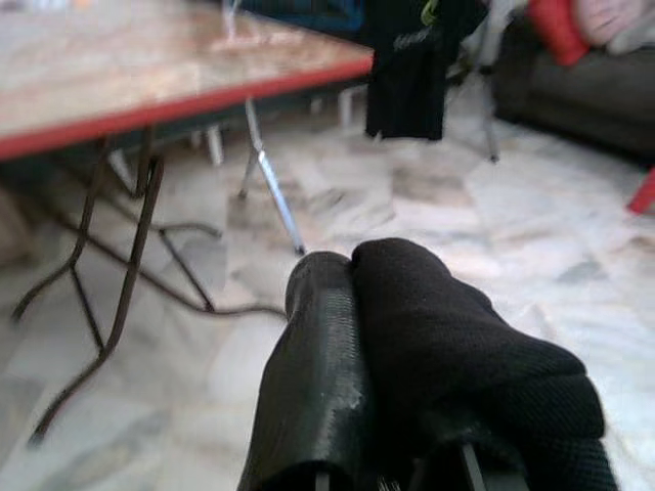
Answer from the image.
For the point at (625, 300) and the point at (17, 390), whose distance to the camera is larger?

The point at (625, 300)

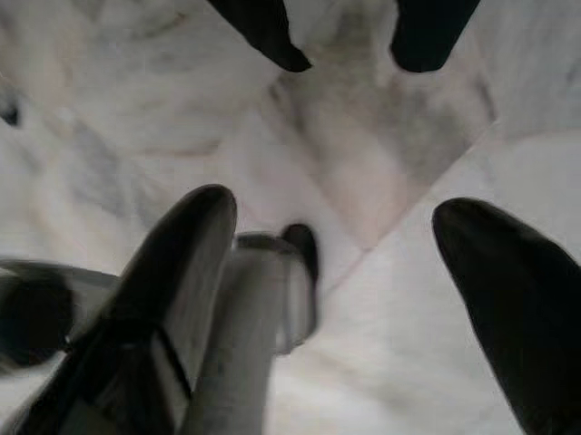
For the point at (366, 108) and the point at (536, 249), whose distance to the camera is larger?

The point at (366, 108)

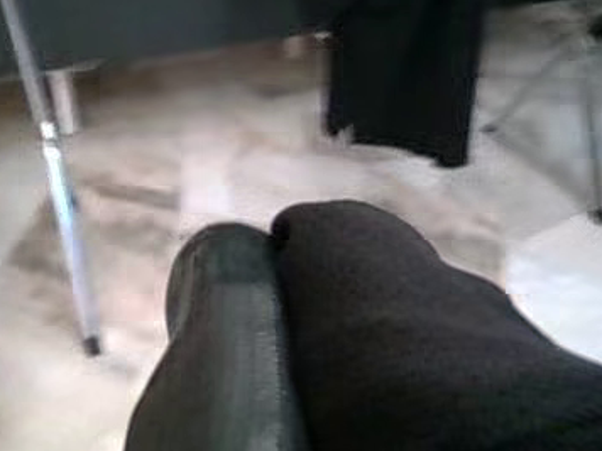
For the point at (49, 355) and the point at (580, 436), whose distance to the camera is larger?

The point at (49, 355)

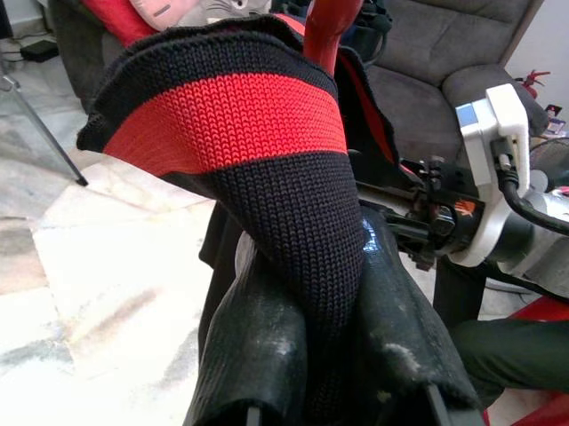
For the point at (448, 196) and the point at (116, 351), whose distance to the camera is larger?

The point at (116, 351)

